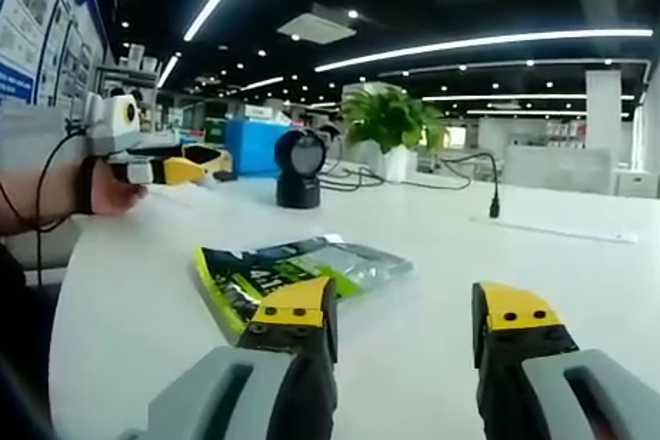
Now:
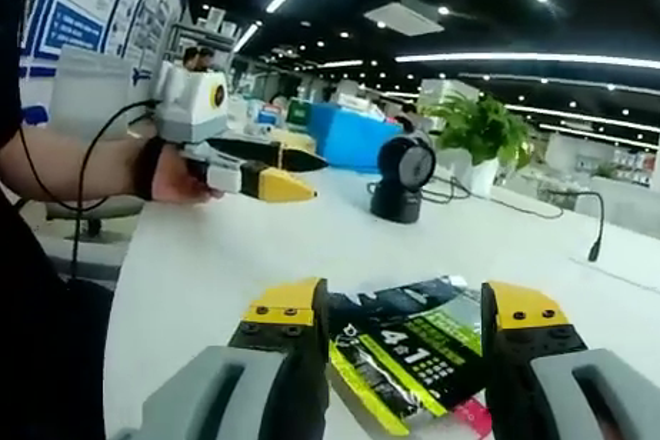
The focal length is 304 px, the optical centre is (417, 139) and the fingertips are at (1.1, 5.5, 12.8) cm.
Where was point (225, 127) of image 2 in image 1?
[139, 139]
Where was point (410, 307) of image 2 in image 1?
[280, 256]
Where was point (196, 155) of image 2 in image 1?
[118, 159]
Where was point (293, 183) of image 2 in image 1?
[191, 165]
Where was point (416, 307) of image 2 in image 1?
[285, 256]
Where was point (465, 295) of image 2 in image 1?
[335, 246]
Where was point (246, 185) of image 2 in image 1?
[156, 175]
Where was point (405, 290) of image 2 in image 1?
[282, 247]
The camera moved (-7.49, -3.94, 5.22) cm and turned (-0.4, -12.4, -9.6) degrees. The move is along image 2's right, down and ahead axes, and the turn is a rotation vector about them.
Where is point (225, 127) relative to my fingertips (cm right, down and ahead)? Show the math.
In image 1: (139, 139)
Lens distortion: too large to triangulate
Depth ≈ 26.7 cm
Right of the camera ≈ -19.8 cm
Down from the camera ≈ -1.2 cm
From the fingertips = (right, down, depth) - fingertips = (-19.8, -1.2, 26.7) - (1.1, 5.5, 12.8) = (-20.9, -6.7, 13.9) cm
Between the fingers? no
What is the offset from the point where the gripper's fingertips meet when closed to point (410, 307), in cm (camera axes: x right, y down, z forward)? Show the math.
In image 1: (280, 256)
Lens distortion: too large to triangulate
Depth ≈ 19.8 cm
Right of the camera ≈ -0.5 cm
Down from the camera ≈ 12.4 cm
From the fingertips = (right, down, depth) - fingertips = (-0.5, 12.4, 19.8) - (1.1, 5.5, 12.8) = (-1.6, 6.9, 7.0) cm
Between the fingers? no
